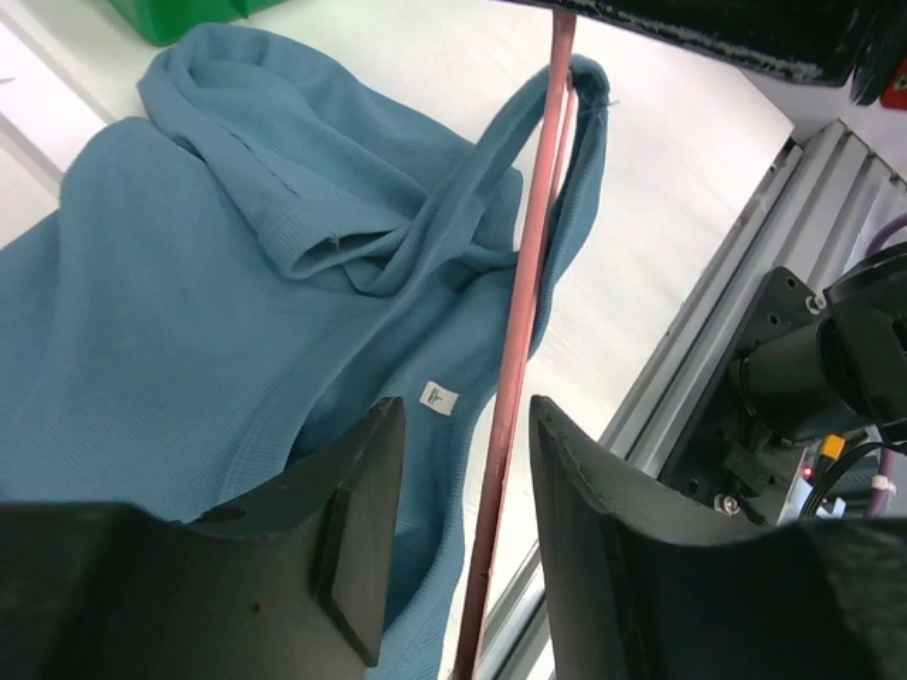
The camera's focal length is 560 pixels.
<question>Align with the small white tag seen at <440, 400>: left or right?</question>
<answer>left</answer>
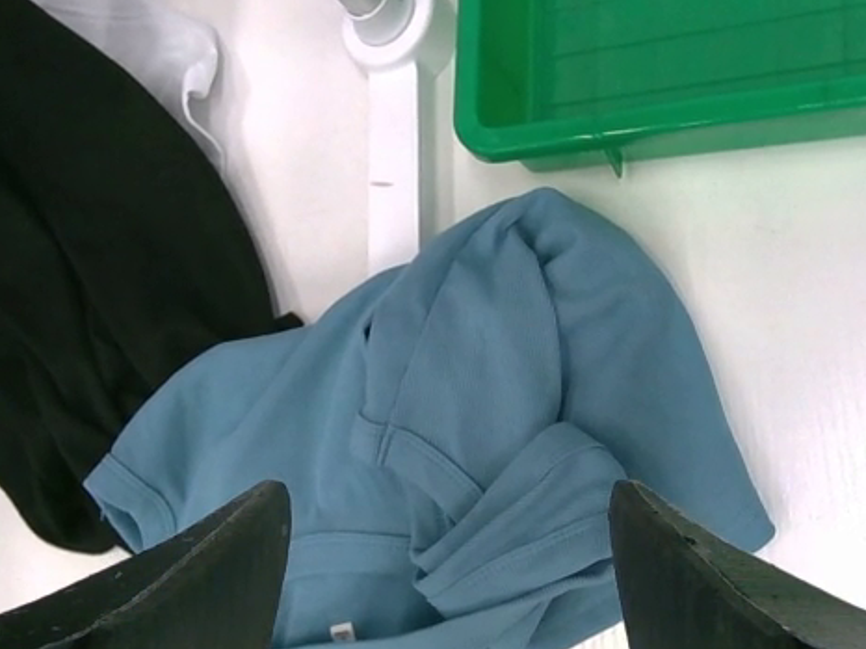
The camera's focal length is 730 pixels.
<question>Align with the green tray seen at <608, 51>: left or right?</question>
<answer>right</answer>
